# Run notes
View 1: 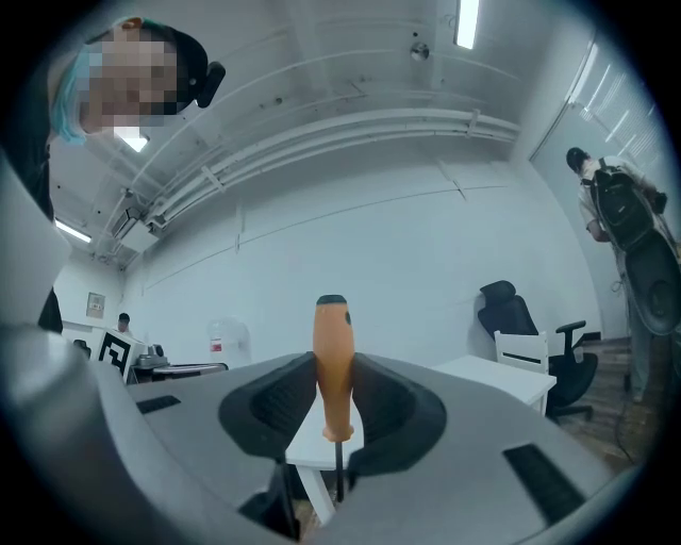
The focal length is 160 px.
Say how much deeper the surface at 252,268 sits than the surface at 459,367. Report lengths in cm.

83

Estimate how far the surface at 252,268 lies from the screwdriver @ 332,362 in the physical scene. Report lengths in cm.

167

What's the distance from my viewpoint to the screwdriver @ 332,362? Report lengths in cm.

9

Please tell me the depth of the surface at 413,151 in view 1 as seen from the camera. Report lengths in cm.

170

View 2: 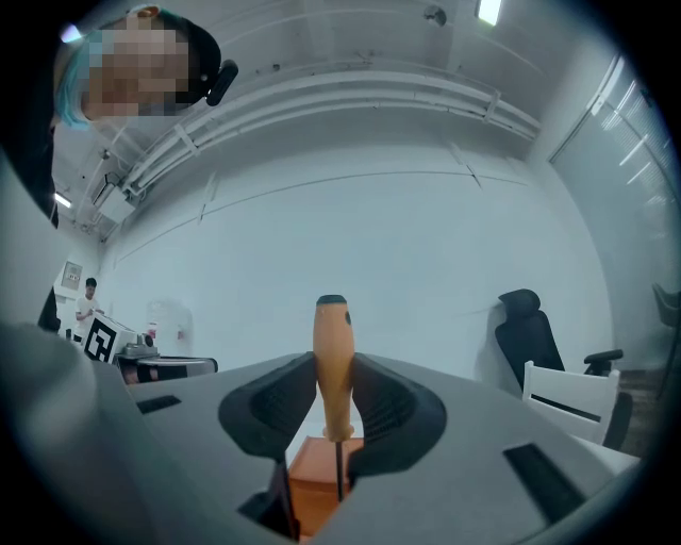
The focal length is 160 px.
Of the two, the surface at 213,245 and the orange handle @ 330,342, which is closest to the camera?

orange handle @ 330,342

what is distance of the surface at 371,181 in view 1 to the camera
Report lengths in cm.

162

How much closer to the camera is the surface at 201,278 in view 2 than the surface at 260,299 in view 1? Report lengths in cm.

39

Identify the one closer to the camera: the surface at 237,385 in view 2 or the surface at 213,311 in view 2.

surface at 237,385 in view 2

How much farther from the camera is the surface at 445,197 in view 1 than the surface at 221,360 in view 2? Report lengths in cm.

59

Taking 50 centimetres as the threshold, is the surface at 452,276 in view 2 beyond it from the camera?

yes

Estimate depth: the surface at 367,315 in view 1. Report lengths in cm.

121

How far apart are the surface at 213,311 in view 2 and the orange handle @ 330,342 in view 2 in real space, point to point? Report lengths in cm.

120

